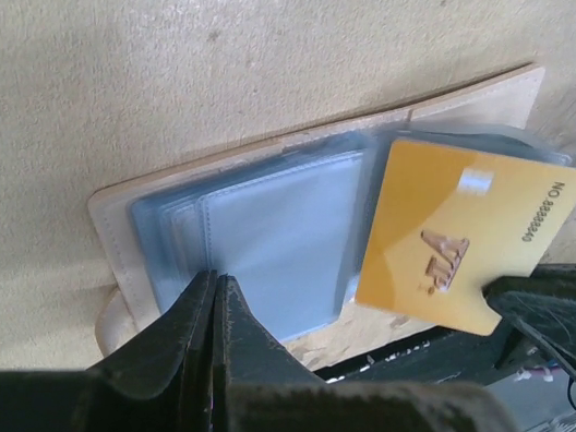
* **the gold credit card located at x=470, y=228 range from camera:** 15.2cm
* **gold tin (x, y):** Not in this picture
